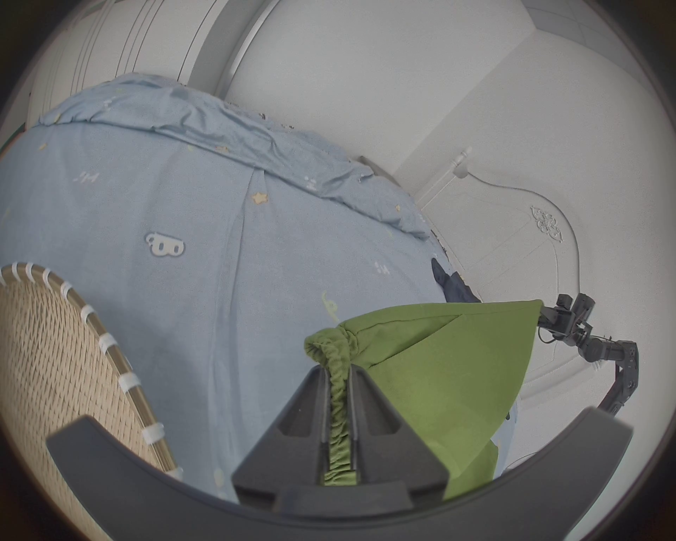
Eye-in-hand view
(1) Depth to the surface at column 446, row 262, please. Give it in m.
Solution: I'd say 0.881 m.
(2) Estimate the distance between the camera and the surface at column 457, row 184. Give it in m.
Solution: That's 0.988 m.
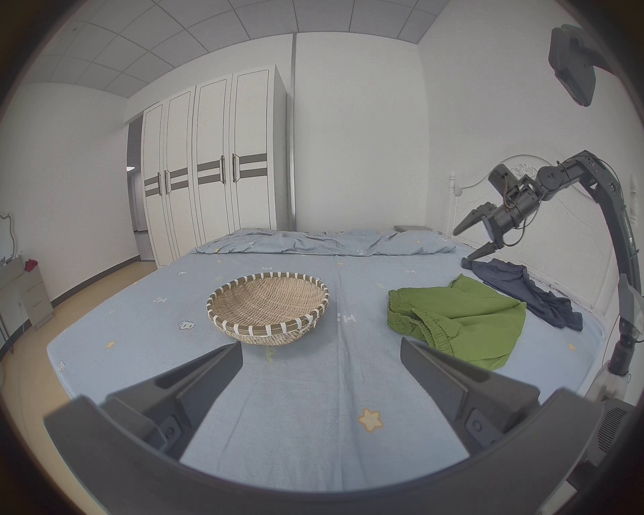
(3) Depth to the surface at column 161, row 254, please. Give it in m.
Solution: I'd say 1.525 m.
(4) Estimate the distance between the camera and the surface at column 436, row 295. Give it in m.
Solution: That's 0.429 m.
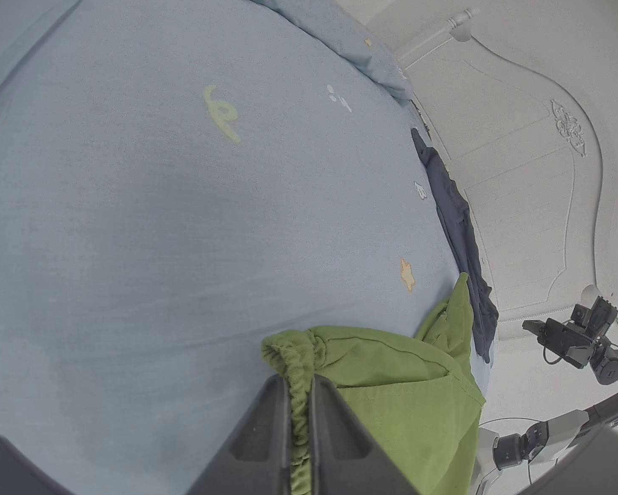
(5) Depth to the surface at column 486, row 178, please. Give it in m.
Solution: I'd say 0.696 m.
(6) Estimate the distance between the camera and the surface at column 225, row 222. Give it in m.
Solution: That's 0.105 m.
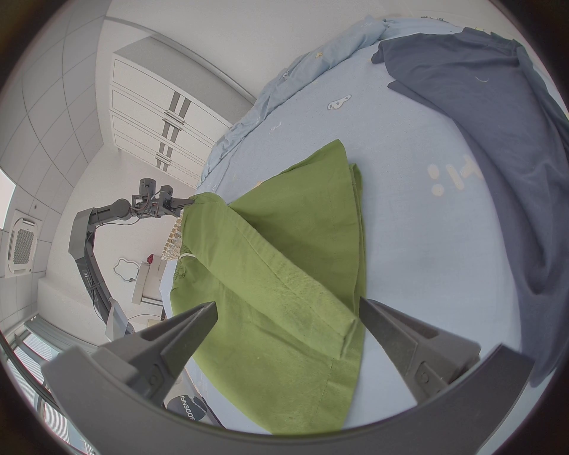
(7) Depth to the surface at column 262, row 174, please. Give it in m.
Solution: I'd say 0.320 m.
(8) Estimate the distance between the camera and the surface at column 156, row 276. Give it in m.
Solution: That's 2.426 m.
